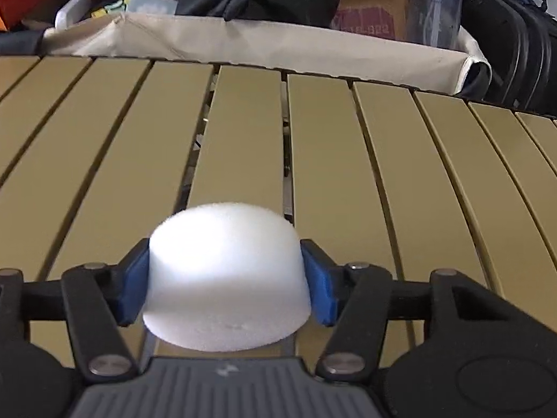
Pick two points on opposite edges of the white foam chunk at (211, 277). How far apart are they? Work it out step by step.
Real size ≈ 5.0 cm
Endpoints: (149, 277), (305, 277)
Size in the image = 305 - 149 = 156 px
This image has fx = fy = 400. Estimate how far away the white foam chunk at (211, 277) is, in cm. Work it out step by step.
Depth = focal length · real size / size in the image = 400 · 5.0 / 156 = 12.8 cm
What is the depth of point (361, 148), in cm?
27.3
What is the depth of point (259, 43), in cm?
38.1
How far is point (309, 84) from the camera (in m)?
0.344
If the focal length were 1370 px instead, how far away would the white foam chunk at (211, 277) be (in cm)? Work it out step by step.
Depth = focal length · real size / size in the image = 1370 · 5.0 / 156 = 43.9 cm
